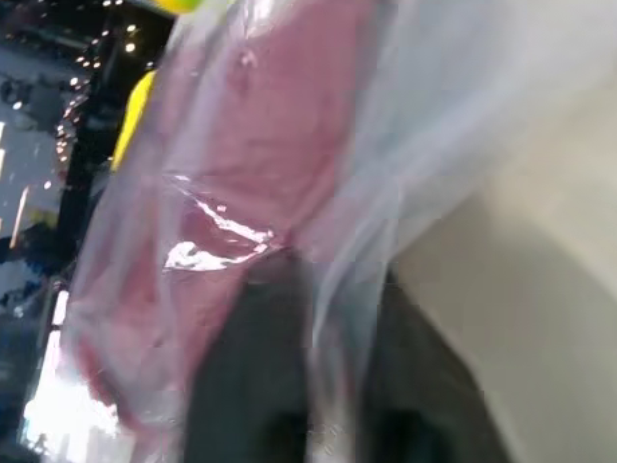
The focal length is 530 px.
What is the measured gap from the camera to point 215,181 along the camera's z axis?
117mm

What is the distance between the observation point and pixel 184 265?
115mm

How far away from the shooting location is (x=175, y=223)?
118mm

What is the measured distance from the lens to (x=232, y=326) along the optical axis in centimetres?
7.1

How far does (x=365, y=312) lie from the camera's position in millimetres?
74

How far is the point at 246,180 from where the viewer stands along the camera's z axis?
114mm

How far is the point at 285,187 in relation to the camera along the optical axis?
0.110 m

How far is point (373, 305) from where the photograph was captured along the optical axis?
7.4 centimetres

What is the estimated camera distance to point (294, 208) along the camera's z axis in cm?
10.7
